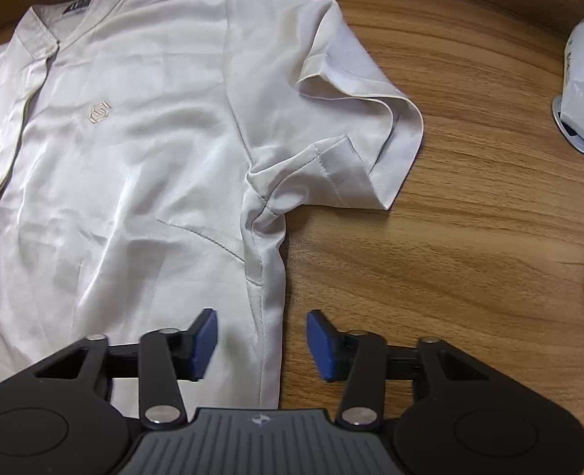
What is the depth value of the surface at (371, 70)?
Around 7.7 inches.

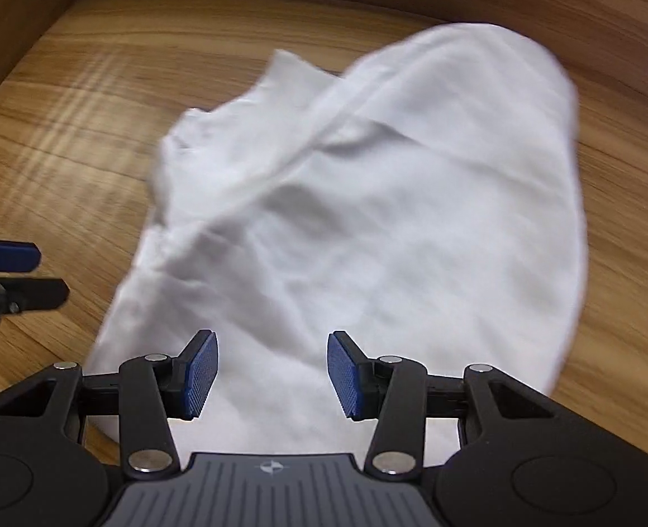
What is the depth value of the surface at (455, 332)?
Around 8.6 inches.

